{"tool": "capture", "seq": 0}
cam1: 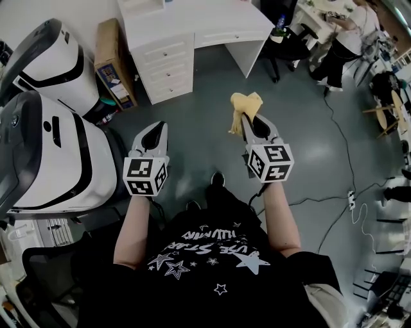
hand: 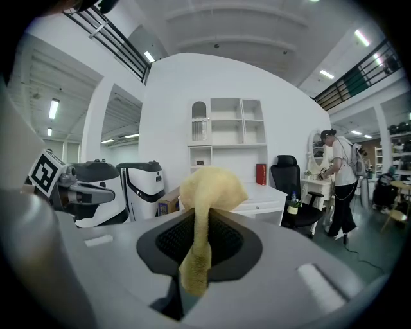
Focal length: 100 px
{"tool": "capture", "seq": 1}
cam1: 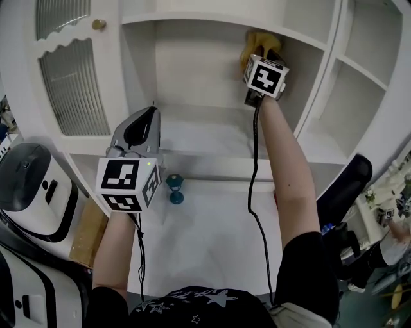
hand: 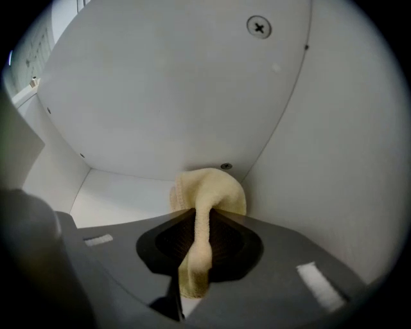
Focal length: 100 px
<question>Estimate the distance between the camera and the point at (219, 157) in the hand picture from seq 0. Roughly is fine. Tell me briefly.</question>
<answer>Roughly 5 feet from the viewpoint.</answer>
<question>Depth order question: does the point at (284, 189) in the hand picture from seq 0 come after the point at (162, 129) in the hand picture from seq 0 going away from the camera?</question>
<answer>No</answer>
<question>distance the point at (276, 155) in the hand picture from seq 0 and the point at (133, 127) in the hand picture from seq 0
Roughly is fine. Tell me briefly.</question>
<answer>Roughly 13 feet.</answer>
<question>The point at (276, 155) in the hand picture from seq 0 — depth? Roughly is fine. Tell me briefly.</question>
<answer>Maybe 4 feet.</answer>
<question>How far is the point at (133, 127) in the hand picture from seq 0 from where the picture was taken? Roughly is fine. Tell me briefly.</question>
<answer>Roughly 9 feet from the viewpoint.</answer>
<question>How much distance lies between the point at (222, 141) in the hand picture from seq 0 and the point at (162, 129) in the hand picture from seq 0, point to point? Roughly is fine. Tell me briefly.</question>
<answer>3 feet</answer>
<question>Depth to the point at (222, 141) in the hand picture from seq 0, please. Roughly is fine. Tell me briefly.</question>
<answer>Roughly 4 feet from the viewpoint.</answer>
